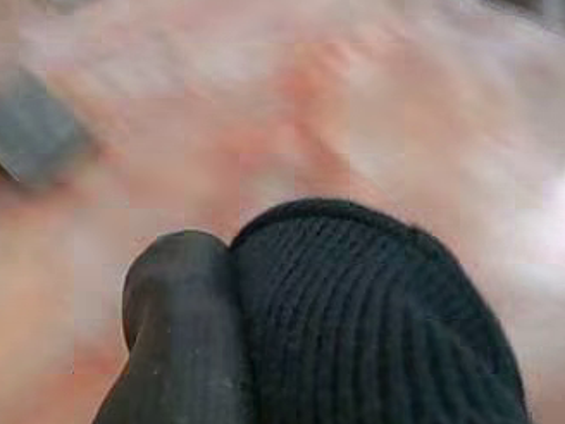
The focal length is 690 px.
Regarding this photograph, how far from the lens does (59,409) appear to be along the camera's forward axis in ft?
0.707

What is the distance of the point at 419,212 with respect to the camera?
0.851 ft

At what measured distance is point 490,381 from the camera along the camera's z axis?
0.291ft

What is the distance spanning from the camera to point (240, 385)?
0.077m

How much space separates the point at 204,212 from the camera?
28.5 centimetres
